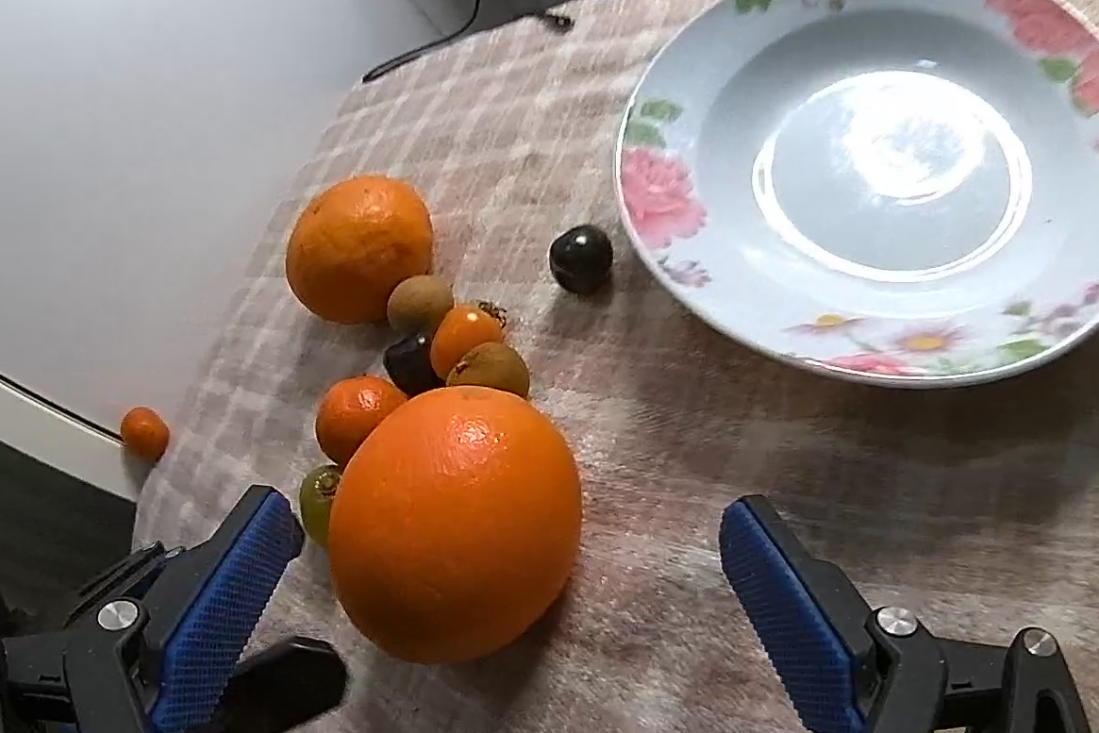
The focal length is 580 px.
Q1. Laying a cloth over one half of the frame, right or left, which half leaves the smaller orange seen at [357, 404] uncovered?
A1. right

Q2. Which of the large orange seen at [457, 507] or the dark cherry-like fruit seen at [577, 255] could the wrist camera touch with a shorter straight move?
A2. the large orange

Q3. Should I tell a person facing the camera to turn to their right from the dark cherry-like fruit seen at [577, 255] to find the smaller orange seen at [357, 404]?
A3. yes

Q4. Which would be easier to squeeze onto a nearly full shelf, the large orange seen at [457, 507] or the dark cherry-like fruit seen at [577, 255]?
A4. the dark cherry-like fruit

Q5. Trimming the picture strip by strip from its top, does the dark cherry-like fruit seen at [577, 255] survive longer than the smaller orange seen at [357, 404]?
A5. no

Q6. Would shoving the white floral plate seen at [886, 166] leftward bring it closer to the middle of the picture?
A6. yes

